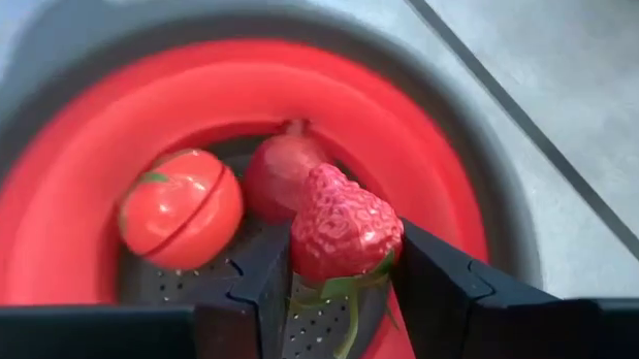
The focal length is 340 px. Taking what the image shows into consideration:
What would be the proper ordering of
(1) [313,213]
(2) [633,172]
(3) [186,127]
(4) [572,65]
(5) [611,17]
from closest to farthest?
(1) [313,213] → (3) [186,127] → (2) [633,172] → (4) [572,65] → (5) [611,17]

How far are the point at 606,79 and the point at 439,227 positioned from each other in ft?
6.284

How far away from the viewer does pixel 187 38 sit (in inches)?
5.44

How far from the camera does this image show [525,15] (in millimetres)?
1561

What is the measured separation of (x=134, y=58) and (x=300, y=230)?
0.101 metres

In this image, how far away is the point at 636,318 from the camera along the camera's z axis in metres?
0.035

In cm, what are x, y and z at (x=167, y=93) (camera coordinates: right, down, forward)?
(-6.8, -3.9, 15.0)

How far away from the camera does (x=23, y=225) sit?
0.118 meters

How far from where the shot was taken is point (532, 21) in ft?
5.113

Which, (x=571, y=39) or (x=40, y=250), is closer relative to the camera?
(x=40, y=250)

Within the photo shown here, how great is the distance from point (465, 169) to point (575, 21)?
2008mm

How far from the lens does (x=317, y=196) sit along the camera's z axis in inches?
3.92

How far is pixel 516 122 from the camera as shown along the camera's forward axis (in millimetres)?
1386

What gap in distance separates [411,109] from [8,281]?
0.554ft

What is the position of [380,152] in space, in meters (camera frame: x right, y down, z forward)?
(0.030, -0.014, 0.168)

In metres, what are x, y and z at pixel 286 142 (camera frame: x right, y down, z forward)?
(-0.015, -0.017, 0.156)

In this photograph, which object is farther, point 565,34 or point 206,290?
point 565,34

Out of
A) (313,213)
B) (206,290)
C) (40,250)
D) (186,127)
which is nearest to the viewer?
(206,290)

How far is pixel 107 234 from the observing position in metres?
0.148

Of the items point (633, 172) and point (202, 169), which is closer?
point (202, 169)

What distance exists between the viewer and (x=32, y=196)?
0.120 meters

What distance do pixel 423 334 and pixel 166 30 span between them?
0.458 ft

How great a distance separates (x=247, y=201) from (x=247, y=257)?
0.288 ft
